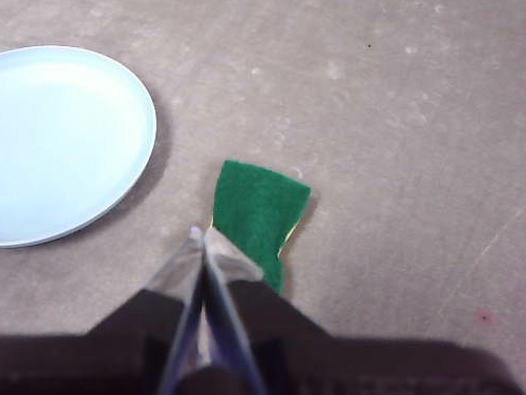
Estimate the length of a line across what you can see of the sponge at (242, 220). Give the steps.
True span ≈ 5.6 cm
Opposite edges: (213, 212), (289, 235)
Span in the image = √((289 − 213)² + (235 − 212)²) = 79 px
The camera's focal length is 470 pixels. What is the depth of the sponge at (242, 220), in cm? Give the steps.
Depth = focal length × true span ÷ span in the image = 470 × 5.6 ÷ 79 = 33.3 cm
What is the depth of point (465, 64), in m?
0.468
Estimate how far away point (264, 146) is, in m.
0.409
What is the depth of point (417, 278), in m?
0.338
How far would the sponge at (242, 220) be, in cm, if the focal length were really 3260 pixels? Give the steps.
Depth = focal length × true span ÷ span in the image = 3260 × 5.6 ÷ 79 = 231.1 cm
